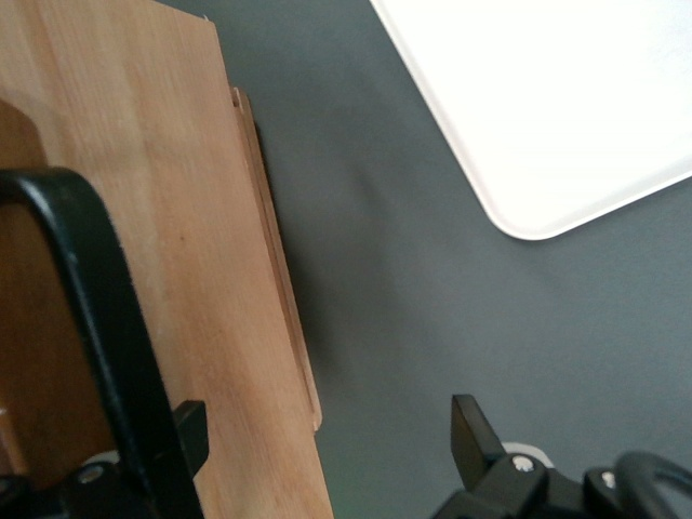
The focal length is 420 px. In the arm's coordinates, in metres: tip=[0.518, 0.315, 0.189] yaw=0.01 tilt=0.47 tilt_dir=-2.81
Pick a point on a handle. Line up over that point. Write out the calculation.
Handle: pixel (96, 324)
Spot straight below the gripper: (450, 261)
Gap right in the image ≈ -0.012 m
Gap up in the image ≈ 0.059 m (as if seen from straight overhead; perspective puts the point's pixel below the landing spot)
Image right, in the arm's axes = (cos(yaw), sin(yaw)) = (cos(0.01), sin(0.01)) = (1.000, 0.010)
Image up, in the arm's axes = (-sin(yaw), cos(yaw)) = (-0.010, 1.000)
Move = gap right * image right + gap up * image up = -0.012 * (1.000, 0.010) + 0.059 * (-0.010, 1.000) = (-0.013, 0.059) m
Target = tip + move = (0.518, 0.315) + (-0.013, 0.059) = (0.505, 0.374) m
Length of the move = sqrt((-0.013)^2 + 0.059^2) = 0.060 m
Lined up already (within 0.02 m)? 0.060 >= 0.02, so no
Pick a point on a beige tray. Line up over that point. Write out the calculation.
Beige tray: pixel (563, 96)
Spot straight below the gripper: (450, 261)
Gap right in the image ≈ 0.070 m
Gap up in the image ≈ 0.120 m
Image right, in the arm's axes = (cos(yaw), sin(yaw)) = (cos(0.01), sin(0.01)) = (1.000, 0.010)
Image up, in the arm's axes = (-sin(yaw), cos(yaw)) = (-0.010, 1.000)
Move = gap right * image right + gap up * image up = 0.070 * (1.000, 0.010) + 0.120 * (-0.010, 1.000) = (0.069, 0.121) m
Target = tip + move = (0.518, 0.315) + (0.069, 0.121) = (0.587, 0.436) m
Length of the move = sqrt(0.069^2 + 0.121^2) = 0.139 m
Lined up already (within 0.02 m)? 0.139 >= 0.02, so no
